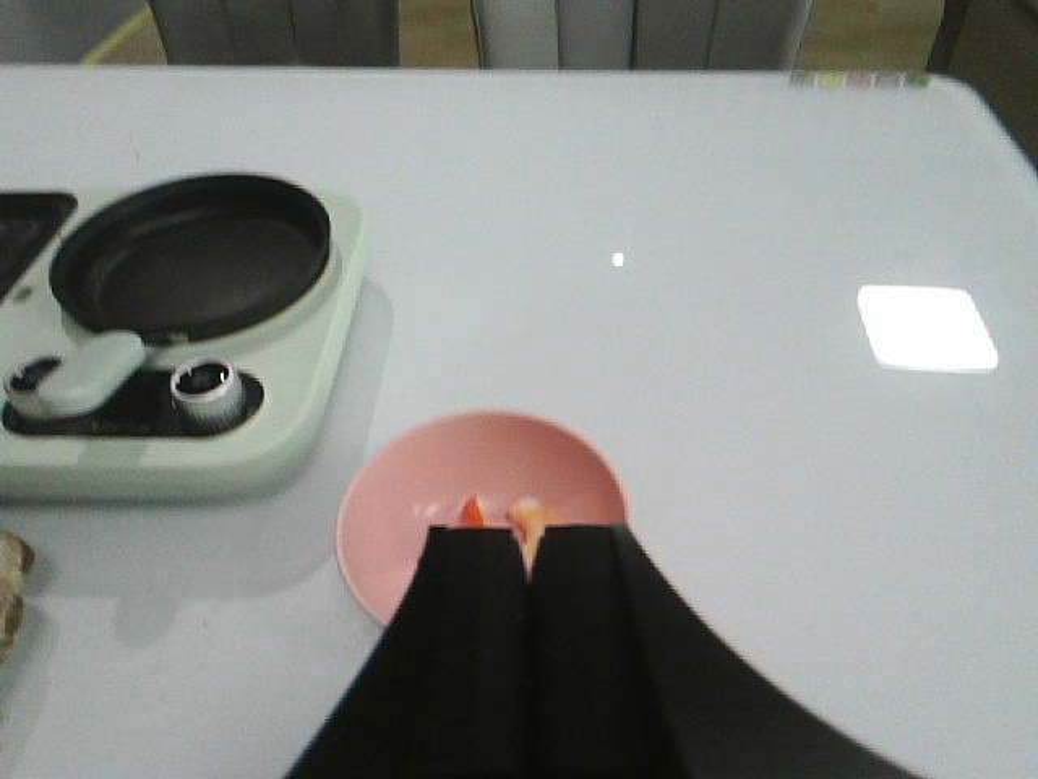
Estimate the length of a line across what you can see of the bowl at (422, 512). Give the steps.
Actual span ≈ 13.1 cm
Opposite edges: (337, 552), (588, 445)
Apparent span = √((588 - 337)² + (552 - 445)²) = 273 px
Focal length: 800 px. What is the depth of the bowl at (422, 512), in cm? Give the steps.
Distance = focal length · actual span / apparent span = 800 · 13.1 / 273 = 38.4 cm
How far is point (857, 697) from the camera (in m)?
0.366
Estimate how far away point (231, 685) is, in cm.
37.7
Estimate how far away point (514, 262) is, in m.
0.599
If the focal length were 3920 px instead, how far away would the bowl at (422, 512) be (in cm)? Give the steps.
Distance = focal length · actual span / apparent span = 3920 · 13.1 / 273 = 188.1 cm
